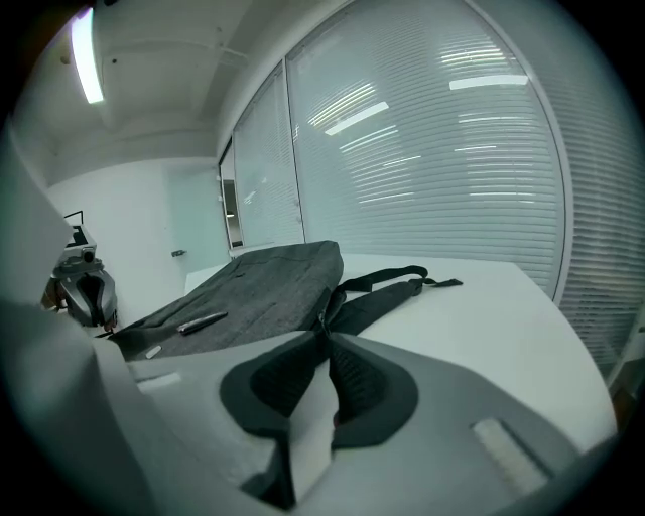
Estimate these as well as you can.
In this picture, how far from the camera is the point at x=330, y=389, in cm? Roughly 10.6 cm.
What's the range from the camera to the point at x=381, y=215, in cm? 54.6 cm or so.
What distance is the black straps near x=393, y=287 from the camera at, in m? Close to 0.230 m.
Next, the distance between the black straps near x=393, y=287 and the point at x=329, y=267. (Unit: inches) Close to 4.4 in.
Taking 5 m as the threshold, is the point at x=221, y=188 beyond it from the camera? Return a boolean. false
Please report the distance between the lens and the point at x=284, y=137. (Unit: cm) Around 80.6 cm.
